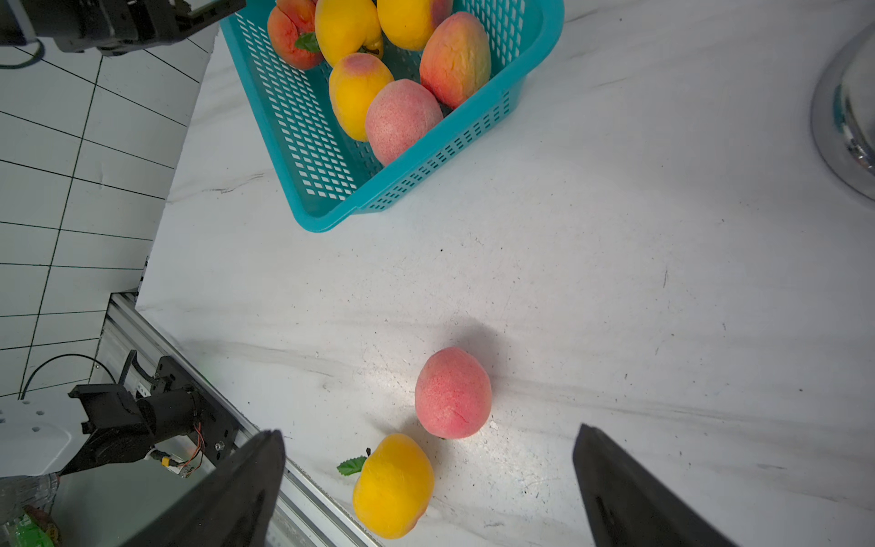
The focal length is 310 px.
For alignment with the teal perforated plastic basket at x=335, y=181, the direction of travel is left.
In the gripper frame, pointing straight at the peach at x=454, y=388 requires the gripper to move down.
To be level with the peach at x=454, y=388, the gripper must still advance 13.0 cm.
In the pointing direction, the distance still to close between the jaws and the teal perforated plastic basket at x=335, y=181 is 29.2 cm.
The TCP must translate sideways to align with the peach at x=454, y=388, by 2.2 cm right.
